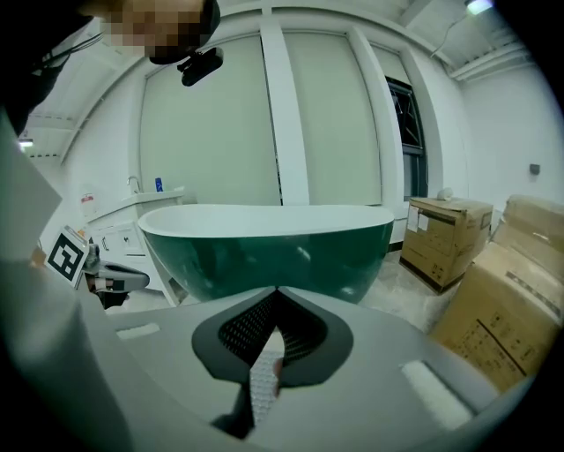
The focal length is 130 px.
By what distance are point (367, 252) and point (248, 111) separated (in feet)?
4.228

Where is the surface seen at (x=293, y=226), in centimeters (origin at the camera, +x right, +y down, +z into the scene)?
(9.1, 2.6, 91.4)

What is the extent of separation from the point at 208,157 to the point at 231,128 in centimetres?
32.0

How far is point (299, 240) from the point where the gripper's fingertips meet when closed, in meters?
0.256

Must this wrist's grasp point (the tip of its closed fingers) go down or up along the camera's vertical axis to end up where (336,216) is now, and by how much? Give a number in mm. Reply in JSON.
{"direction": "up", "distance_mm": 94}

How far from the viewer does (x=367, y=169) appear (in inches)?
39.62

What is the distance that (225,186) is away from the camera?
3.560ft

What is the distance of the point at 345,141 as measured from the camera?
0.953m

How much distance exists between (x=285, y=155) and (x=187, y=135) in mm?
959

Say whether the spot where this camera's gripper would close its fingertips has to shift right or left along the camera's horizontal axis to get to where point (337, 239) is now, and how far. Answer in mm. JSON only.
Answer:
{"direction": "right", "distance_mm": 183}

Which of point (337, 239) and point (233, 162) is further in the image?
point (233, 162)

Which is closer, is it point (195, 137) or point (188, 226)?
point (188, 226)

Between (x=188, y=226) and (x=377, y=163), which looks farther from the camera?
(x=377, y=163)

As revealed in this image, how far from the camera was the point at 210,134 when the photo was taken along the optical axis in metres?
0.961

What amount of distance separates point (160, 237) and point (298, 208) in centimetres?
77.4

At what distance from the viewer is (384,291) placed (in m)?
0.651

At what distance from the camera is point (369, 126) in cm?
89.9

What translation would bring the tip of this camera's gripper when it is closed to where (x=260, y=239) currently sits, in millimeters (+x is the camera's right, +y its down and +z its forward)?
(-43, -10, 228)

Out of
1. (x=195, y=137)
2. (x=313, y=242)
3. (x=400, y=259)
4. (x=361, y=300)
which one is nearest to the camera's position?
(x=313, y=242)

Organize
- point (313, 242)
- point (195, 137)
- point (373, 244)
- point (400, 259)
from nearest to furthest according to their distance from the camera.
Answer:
point (313, 242)
point (373, 244)
point (400, 259)
point (195, 137)

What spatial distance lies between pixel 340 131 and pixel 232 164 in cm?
95.8

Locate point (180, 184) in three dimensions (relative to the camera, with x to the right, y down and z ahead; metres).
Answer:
(-0.957, -0.371, 1.076)

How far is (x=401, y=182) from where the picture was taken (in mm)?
863

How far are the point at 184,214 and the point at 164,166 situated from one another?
824mm

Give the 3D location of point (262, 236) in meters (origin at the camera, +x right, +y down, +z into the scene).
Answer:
(-0.045, 0.034, 0.333)

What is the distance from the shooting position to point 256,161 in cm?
102.9

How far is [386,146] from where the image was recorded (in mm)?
867
